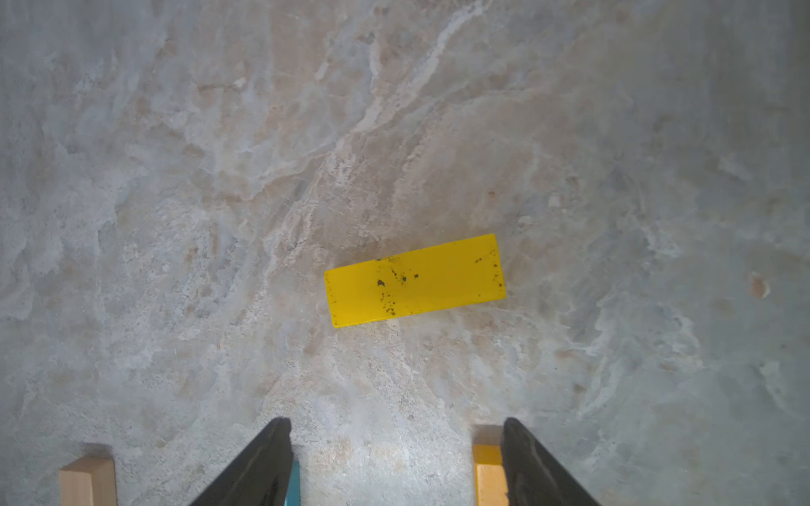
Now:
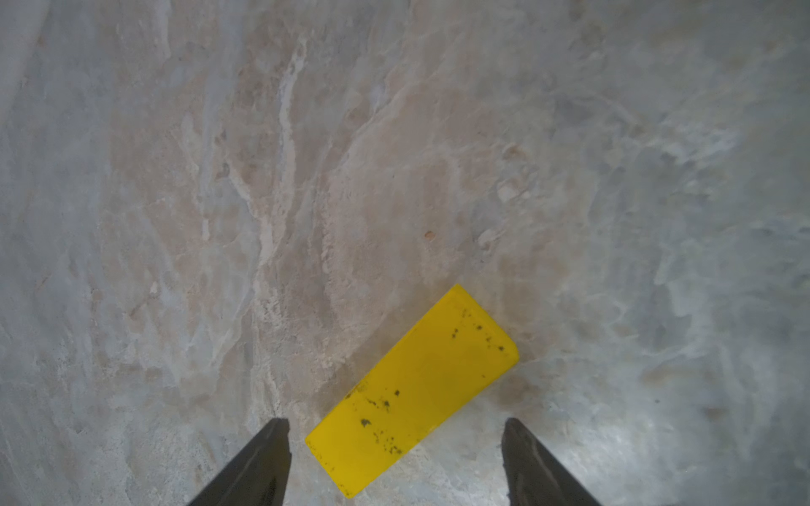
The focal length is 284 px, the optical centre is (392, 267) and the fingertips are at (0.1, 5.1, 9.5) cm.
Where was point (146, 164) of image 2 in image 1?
out of view
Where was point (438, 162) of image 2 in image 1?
[527, 152]
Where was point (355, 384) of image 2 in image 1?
[376, 260]
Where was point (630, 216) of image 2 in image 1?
[608, 260]
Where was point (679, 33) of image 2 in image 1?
[694, 180]
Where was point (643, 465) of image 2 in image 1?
[526, 399]
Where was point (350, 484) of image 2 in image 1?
[341, 318]
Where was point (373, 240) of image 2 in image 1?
[452, 172]
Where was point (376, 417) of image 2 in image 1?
[391, 283]
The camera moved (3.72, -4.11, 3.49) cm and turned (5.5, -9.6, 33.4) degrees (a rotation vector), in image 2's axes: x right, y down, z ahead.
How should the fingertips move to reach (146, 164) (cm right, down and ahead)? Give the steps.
In image 1: out of view, so can't triangulate
Depth by eye ≈ 16.3 cm
Right of the camera ≈ -14.1 cm
Down from the camera ≈ -5.6 cm
Offset = (right, down, depth) - fingertips = (-14.1, -5.6, 16.3) - (0.1, 5.1, 9.5) = (-14.2, -10.7, 6.8) cm
Between the fingers? no
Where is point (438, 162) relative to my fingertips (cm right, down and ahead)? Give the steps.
In image 1: (527, 152)
Lens distortion: small, but non-square pixels can throw off triangulation
Depth by eye ≈ 10.8 cm
Right of the camera ≈ 1.7 cm
Down from the camera ≈ -3.7 cm
Offset = (right, down, depth) - fingertips = (1.7, -3.7, 10.8) - (0.1, 5.1, 9.5) = (1.6, -8.8, 1.3) cm
Between the fingers? no
